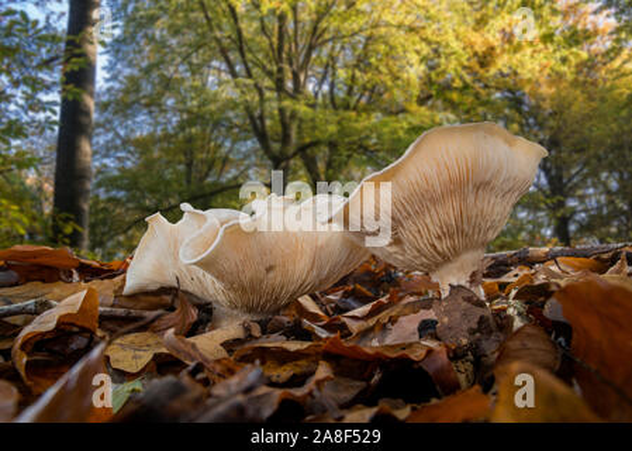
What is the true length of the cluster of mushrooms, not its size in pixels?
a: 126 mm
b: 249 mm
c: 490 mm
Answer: b
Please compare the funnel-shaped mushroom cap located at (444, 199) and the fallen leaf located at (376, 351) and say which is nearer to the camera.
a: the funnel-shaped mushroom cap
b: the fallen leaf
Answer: b
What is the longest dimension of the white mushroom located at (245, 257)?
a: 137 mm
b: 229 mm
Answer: a
